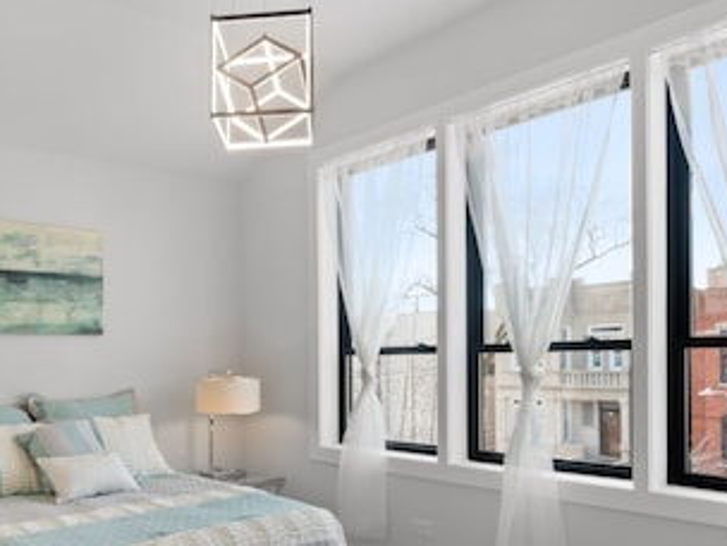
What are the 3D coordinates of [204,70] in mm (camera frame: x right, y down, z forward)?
(-924, -1128, 4120)

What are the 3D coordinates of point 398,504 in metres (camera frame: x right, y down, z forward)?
(0.19, 1.31, 3.94)

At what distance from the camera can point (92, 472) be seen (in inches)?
124

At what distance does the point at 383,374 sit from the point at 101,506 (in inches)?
75.4

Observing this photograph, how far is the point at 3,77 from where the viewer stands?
363 cm

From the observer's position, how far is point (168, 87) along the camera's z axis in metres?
4.15

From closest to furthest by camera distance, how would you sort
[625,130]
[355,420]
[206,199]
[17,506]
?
[17,506], [625,130], [355,420], [206,199]

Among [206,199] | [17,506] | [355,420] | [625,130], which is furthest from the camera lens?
[206,199]

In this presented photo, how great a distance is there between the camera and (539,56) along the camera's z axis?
3578mm

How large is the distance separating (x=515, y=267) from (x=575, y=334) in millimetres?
417

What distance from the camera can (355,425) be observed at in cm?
415

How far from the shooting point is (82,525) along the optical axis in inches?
99.8

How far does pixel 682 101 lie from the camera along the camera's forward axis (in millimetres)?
3142

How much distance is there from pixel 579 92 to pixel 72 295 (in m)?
2.95

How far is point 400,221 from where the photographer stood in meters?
4.19

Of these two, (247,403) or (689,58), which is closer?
(689,58)

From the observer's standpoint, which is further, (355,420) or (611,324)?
(355,420)

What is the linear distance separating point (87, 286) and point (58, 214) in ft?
1.52

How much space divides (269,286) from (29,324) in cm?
162

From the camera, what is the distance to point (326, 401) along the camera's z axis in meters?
4.46

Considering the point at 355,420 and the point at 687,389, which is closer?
the point at 687,389

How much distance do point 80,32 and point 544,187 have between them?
2.40 metres

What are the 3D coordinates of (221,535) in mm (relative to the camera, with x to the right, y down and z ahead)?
(-542, 996, 2545)
